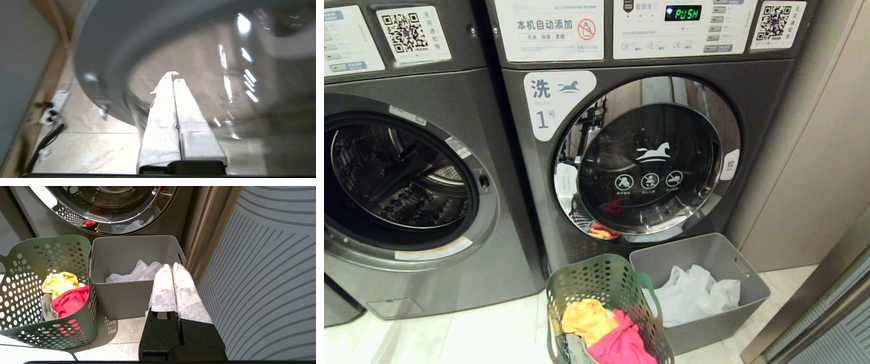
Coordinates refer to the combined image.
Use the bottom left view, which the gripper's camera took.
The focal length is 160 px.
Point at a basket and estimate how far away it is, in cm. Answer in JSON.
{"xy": [49, 253], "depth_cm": 66.6}
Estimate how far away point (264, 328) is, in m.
0.23
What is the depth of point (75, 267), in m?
0.74
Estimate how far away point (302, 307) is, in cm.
17.6
